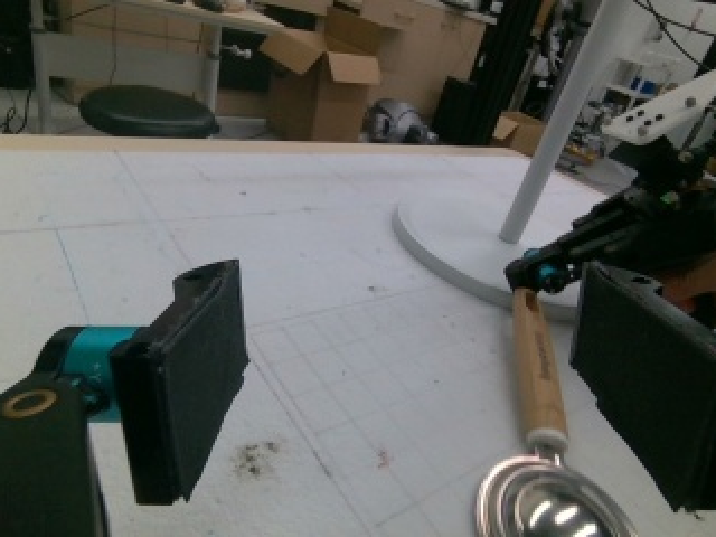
Query: how far point (81, 278) from point (164, 23)
1: 211 cm
2: 126 cm
3: 353 cm
Result: 1
Query: Work out which of point (549, 383) and point (180, 157) is closer to the camera.
1: point (549, 383)
2: point (180, 157)
Result: 1
Query: What distance is point (495, 99) from the camera at?
1: 155 cm
2: 94 cm
Result: 1
Query: If I'm looking through this camera, how far away is point (81, 278)?
1: 14 cm
2: 27 cm
Result: 2
Query: Is the camera more than 16 cm away from point (370, 251)?
1: No
2: Yes
Result: 2
